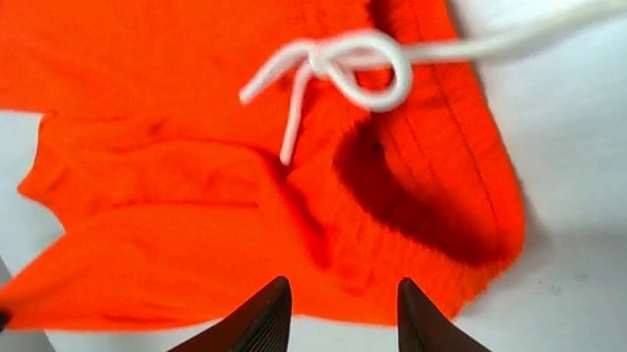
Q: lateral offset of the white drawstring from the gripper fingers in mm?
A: Measured sideways from the fingers, the position of the white drawstring is 5 millimetres right.
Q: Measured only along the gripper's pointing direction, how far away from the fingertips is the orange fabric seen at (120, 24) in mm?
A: To be level with the orange fabric, the gripper must still advance 233 millimetres.
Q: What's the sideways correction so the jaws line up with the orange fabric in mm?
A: The lateral move that lines the hand up with the orange fabric is 155 millimetres left.
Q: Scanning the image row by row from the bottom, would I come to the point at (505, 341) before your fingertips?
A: Yes.
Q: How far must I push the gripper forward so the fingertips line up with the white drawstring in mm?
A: The remaining forward travel before the fingers are even with the white drawstring is 109 millimetres.
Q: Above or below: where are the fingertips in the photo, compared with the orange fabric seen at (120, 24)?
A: The fingertips appear below the orange fabric seen at (120, 24) in the photo.
